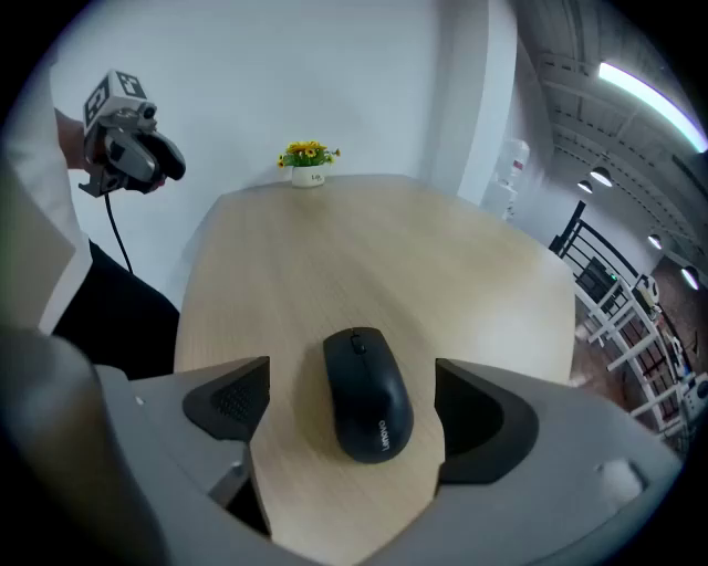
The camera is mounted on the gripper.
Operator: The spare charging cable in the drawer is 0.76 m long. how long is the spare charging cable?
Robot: 0.76 m
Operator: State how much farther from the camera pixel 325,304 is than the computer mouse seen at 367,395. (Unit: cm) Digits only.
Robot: 10
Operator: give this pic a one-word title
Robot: Reaching
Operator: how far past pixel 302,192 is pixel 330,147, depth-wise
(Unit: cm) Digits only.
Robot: 14
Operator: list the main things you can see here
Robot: A black mouse on a light wood table, a potted plant with yellow flowers, a person holding a gripper device, and ceiling lights.
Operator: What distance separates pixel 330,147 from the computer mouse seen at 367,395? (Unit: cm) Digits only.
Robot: 89
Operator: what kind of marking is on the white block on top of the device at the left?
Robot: Black-and-white square fiducial-style markers
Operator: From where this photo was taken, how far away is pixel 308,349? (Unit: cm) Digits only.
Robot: 16
